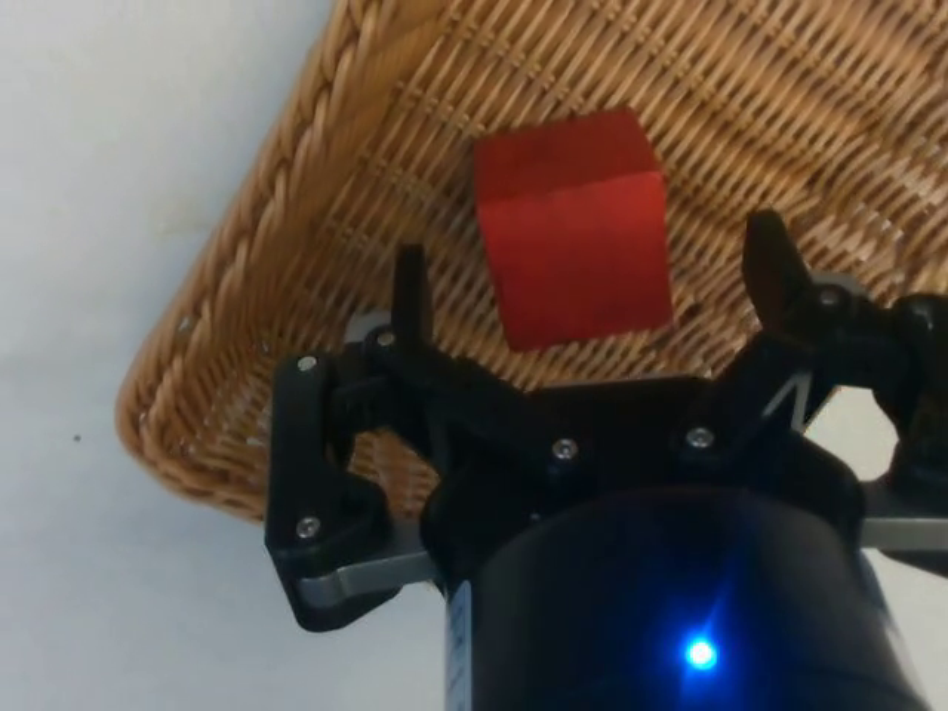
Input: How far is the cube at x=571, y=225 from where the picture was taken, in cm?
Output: ~23.8 centimetres
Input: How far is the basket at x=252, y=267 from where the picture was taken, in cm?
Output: ~25.5 centimetres
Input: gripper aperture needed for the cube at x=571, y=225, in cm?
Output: ~4.8 centimetres
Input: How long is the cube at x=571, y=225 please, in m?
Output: ~0.067 metres
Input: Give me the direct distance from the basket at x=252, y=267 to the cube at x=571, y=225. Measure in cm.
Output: ~9.0 centimetres
